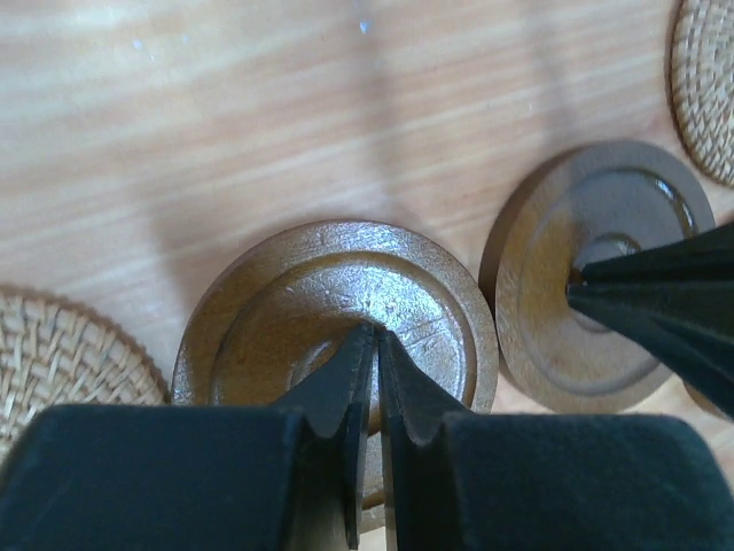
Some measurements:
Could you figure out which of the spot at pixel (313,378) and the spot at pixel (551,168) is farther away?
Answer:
Probably the spot at pixel (551,168).
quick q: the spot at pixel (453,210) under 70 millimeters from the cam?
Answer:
No
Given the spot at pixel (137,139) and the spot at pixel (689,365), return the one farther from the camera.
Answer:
The spot at pixel (689,365) lies farther out.
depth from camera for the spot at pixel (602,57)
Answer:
Estimated at 166 millimeters.
